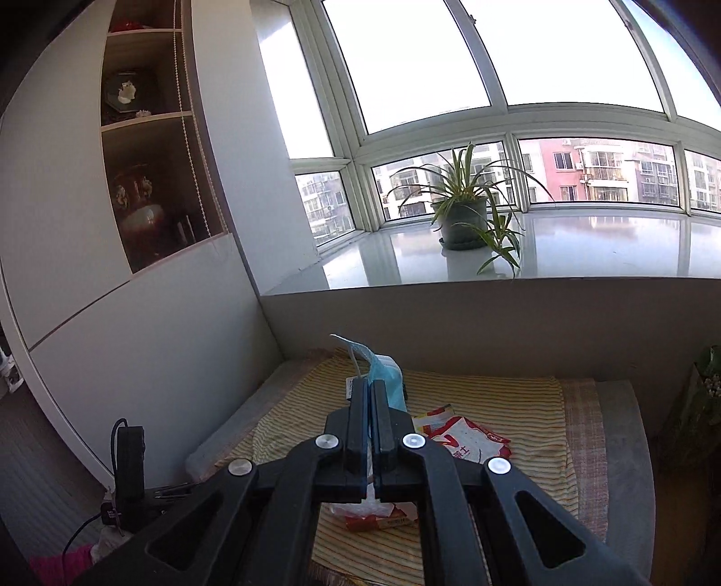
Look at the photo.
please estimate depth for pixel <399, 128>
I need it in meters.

1.012 m.

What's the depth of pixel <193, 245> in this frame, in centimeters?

58.0 cm.

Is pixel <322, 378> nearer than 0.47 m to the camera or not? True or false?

False.

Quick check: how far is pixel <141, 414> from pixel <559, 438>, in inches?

30.9 in.

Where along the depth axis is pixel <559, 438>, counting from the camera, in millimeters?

296 mm.

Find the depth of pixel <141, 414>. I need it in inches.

17.0 in.

